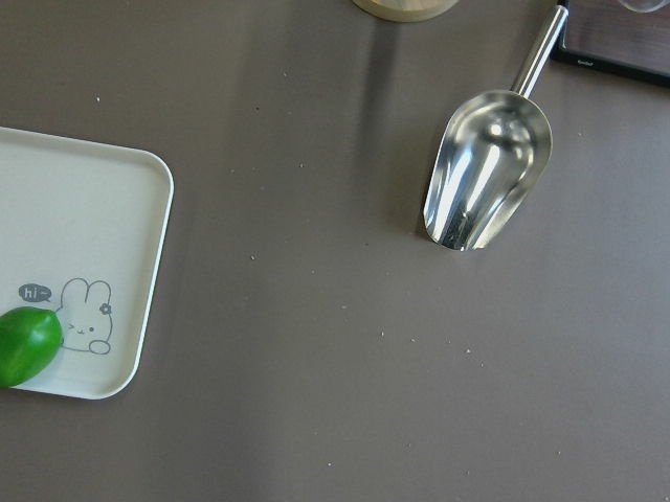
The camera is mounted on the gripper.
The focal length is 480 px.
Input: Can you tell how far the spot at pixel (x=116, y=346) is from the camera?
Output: ~0.425 meters
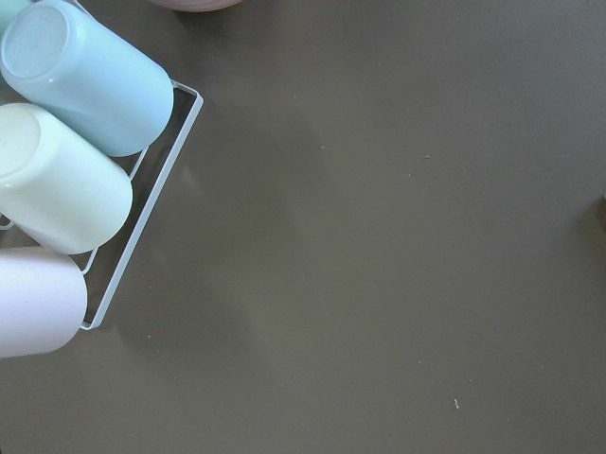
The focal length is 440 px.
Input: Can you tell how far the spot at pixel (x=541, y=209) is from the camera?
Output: ~0.370 meters
